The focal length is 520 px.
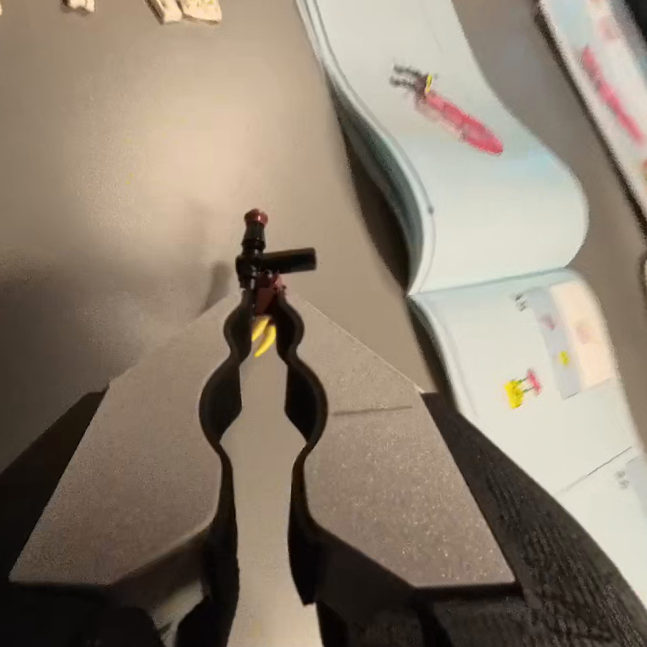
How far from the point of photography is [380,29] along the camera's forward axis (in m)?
0.279

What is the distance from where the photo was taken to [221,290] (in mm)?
170

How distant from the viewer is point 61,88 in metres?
0.159

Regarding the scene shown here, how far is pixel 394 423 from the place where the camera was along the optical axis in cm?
9.1

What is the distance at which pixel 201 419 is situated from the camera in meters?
0.087

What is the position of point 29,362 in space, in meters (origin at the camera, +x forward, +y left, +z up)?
(0.127, 0.078, -0.010)

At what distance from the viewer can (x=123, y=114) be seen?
170 mm

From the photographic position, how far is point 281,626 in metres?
0.143

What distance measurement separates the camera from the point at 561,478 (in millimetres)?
238

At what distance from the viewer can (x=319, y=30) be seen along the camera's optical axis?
0.248 meters

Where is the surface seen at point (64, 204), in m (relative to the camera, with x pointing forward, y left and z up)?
(0.147, 0.079, 0.035)
